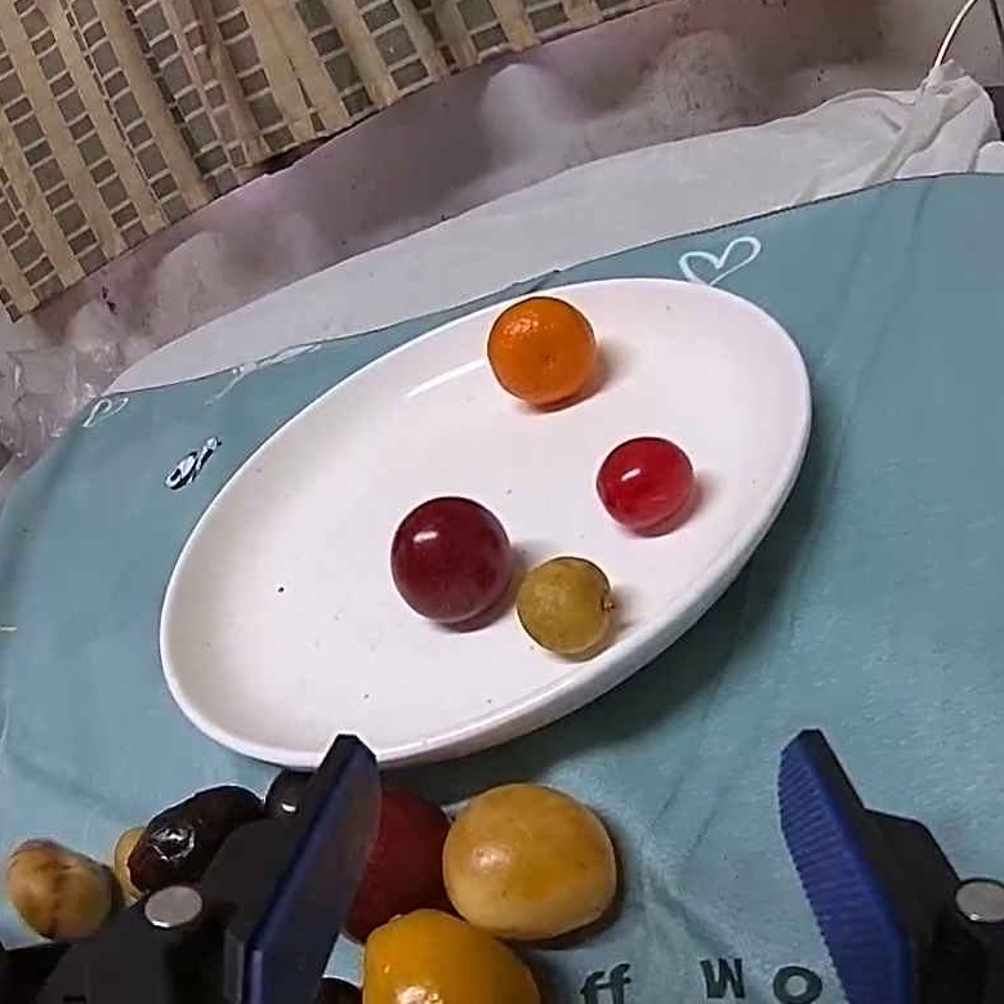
Is the small red fruit near (647, 481)'s width bigger than 5 cm?
1: No
2: Yes
=> 1
Can you estimate how far the yellow fruit near (530, 860) is from the small red fruit near (647, 481)?
1: 7.0 cm
2: 12.6 cm
3: 2.2 cm
4: 3.9 cm
=> 2
Out of the white plate and the dark red plum, which is closer in?
1: the dark red plum
2: the white plate
=> 1
Estimate the camera's range to the yellow fruit near (530, 860).
1: 29.4 cm
2: 16.0 cm
3: 8.7 cm
4: 4.7 cm
=> 2
Could you tell me how far apart the dark red plum near (450, 561) and the white plate near (285, 630) really are?
1: 9.5 cm
2: 6.0 cm
=> 1
